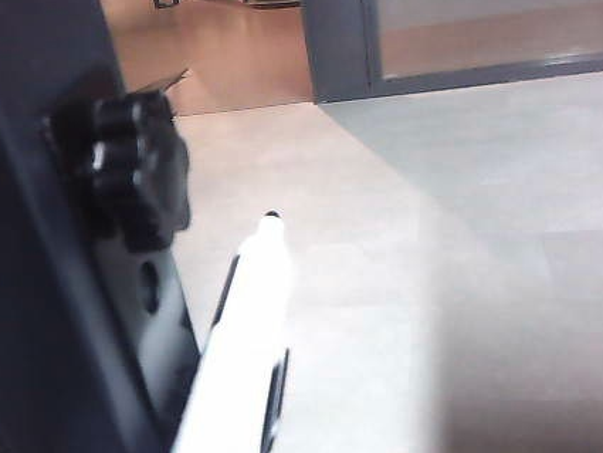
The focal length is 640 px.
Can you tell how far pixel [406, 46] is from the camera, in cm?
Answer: approximately 274.1 cm
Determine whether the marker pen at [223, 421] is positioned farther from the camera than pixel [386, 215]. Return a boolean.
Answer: false
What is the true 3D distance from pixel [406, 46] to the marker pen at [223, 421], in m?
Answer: approximately 2.784 m
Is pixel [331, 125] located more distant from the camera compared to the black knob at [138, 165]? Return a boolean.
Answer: true
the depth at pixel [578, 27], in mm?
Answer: approximately 2686 mm
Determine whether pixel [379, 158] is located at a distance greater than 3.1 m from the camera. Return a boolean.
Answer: false
